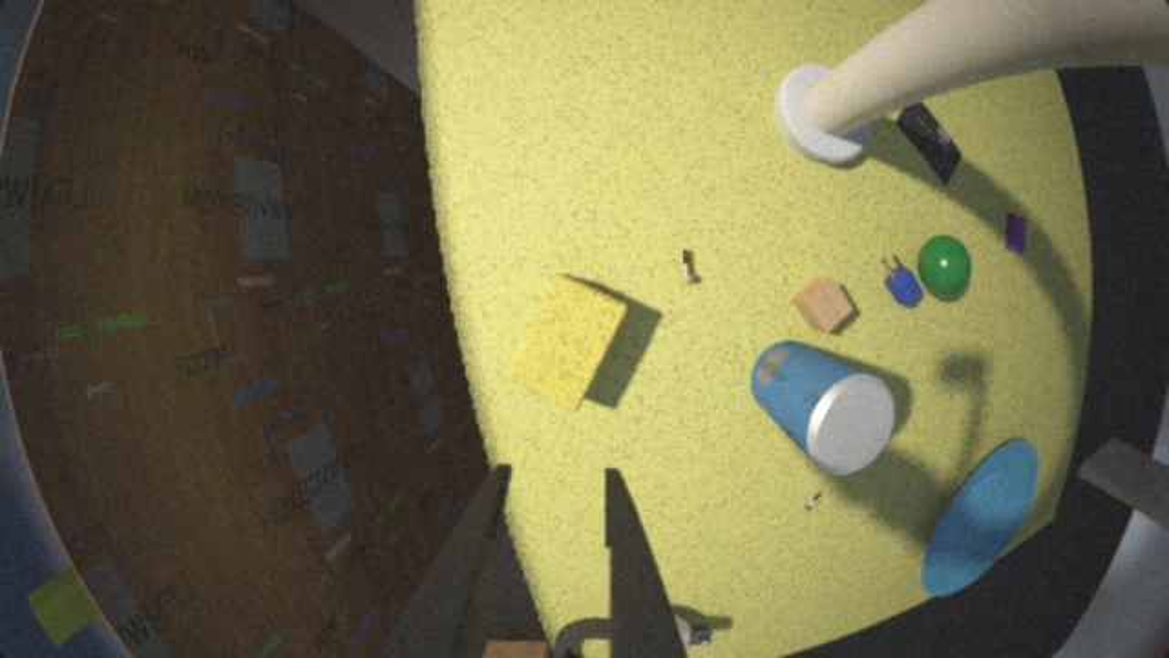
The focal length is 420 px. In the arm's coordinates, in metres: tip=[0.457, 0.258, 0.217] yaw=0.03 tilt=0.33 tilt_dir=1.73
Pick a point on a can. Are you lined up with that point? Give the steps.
Can: at (824, 404)
Where the gripper would land: (586, 362)
Gap right in the image ≈ 0.141 m
Gap up in the image ≈ -0.002 m
Image right, in the arm's axes = (cos(yaw), sin(yaw)) = (cos(0.03), sin(0.03)) = (1.000, 0.030)
Image up, in the arm's axes = (-sin(yaw), cos(yaw)) = (-0.030, 1.000)
Move = gap right × image right + gap up × image up = 0.141 × (1.000, 0.030) + (-0.002) × (-0.030, 1.000) = (0.141, 0.002) m
Goal = tip + move = (0.457, 0.258) + (0.141, 0.002) = (0.598, 0.260) m
Distance to move = √(0.141² + 0.002²) = 0.141 m
Lined up (within 0.02 m)? 0.141 ≥ 0.02, so no
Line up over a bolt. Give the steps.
Bolt: at (685, 269)
Where the gripper would land: (586, 362)
Gap right in the image ≈ 0.073 m
Gap up in the image ≈ 0.068 m
Image right, in the arm's axes = (cos(yaw), sin(yaw)) = (cos(0.03), sin(0.03)) = (1.000, 0.030)
Image up, in the arm's axes = (-sin(yaw), cos(yaw)) = (-0.030, 1.000)
Move = gap right × image right + gap up × image up = 0.073 × (1.000, 0.030) + 0.068 × (-0.030, 1.000) = (0.071, 0.070) m
Goal = tip + move = (0.457, 0.258) + (0.071, 0.070) = (0.528, 0.328) m
Distance to move = √(0.071² + 0.070²) = 0.100 m
Already lined up (within 0.02 m)? 0.100 ≥ 0.02, so no
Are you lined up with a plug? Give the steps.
Plug: at (901, 282)
Where the gripper would land: (586, 362)
Gap right in the image ≈ 0.266 m
Gap up in the image ≈ 0.071 m
Image right, in the arm's axes = (cos(yaw), sin(yaw)) = (cos(0.03), sin(0.03)) = (1.000, 0.030)
Image up, in the arm's axes = (-sin(yaw), cos(yaw)) = (-0.030, 1.000)
Move = gap right × image right + gap up × image up = 0.266 × (1.000, 0.030) + 0.071 × (-0.030, 1.000) = (0.264, 0.079) m
Goal = tip + move = (0.457, 0.258) + (0.264, 0.079) = (0.721, 0.337) m
Distance to move = √(0.264² + 0.079²) = 0.276 m
Lined up (within 0.02 m)? 0.276 ≥ 0.02, so no
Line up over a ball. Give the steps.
Ball: at (943, 265)
Where the gripper would land: (586, 362)
Gap right in the image ≈ 0.300 m
Gap up in the image ≈ 0.089 m
Image right, in the arm's axes = (cos(yaw), sin(yaw)) = (cos(0.03), sin(0.03)) = (1.000, 0.030)
Image up, in the arm's axes = (-sin(yaw), cos(yaw)) = (-0.030, 1.000)
Move = gap right × image right + gap up × image up = 0.300 × (1.000, 0.030) + 0.089 × (-0.030, 1.000) = (0.297, 0.098) m
Goal = tip + move = (0.457, 0.258) + (0.297, 0.098) = (0.754, 0.356) m
Distance to move = √(0.297² + 0.098²) = 0.313 m
Already lined up (within 0.02 m)? 0.313 ≥ 0.02, so no
